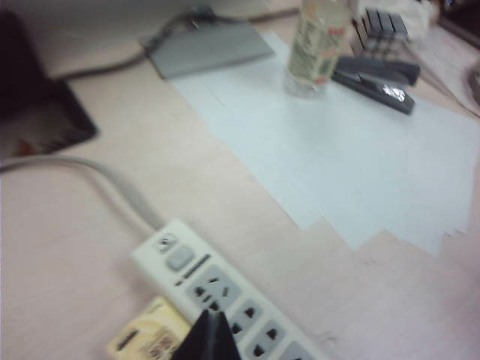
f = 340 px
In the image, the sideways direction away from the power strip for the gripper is right.
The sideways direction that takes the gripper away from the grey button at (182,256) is right.
